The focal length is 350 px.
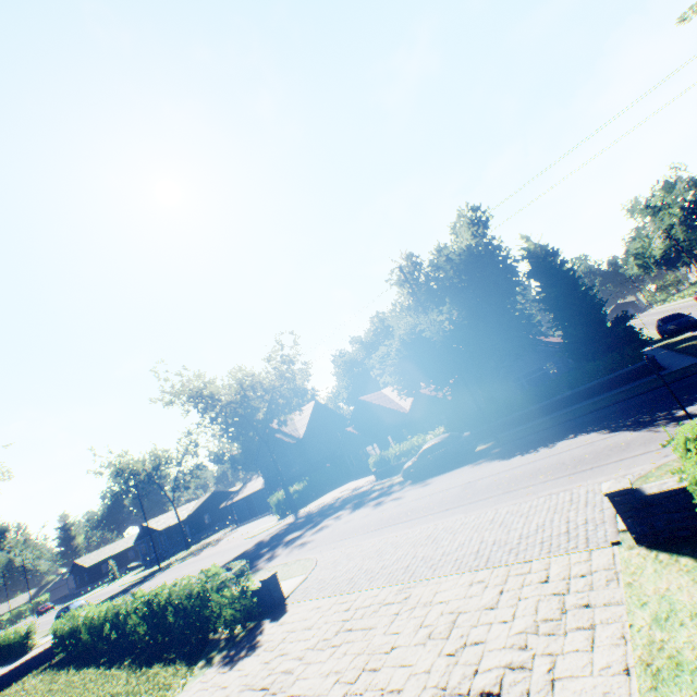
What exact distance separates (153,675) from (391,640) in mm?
8814

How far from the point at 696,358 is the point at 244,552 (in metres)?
29.1

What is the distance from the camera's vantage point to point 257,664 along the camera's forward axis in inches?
324

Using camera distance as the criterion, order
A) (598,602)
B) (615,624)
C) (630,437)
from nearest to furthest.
(615,624), (598,602), (630,437)

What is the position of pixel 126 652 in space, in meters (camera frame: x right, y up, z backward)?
(-9.09, -12.49, -14.30)

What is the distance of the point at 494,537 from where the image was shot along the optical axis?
866cm

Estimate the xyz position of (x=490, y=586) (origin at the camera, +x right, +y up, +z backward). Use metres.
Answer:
(2.79, -4.68, -6.85)

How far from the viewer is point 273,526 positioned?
3086cm

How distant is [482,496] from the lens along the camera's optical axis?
12242mm

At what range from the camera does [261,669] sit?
26.0ft

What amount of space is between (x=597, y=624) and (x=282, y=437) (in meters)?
43.0

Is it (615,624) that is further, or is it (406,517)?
(406,517)

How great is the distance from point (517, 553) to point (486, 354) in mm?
15580

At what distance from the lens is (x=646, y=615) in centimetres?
458

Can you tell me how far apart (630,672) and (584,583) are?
6.12ft

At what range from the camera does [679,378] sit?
14828 millimetres

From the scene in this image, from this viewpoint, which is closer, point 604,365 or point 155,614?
point 155,614

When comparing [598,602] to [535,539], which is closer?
[598,602]

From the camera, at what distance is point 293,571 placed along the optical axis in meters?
14.0

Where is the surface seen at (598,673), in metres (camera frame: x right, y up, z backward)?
(2.96, -3.85, -4.13)

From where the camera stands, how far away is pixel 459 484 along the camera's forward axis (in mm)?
15367

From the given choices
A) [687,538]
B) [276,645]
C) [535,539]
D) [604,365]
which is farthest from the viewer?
[604,365]

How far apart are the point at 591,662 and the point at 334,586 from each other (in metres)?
7.93
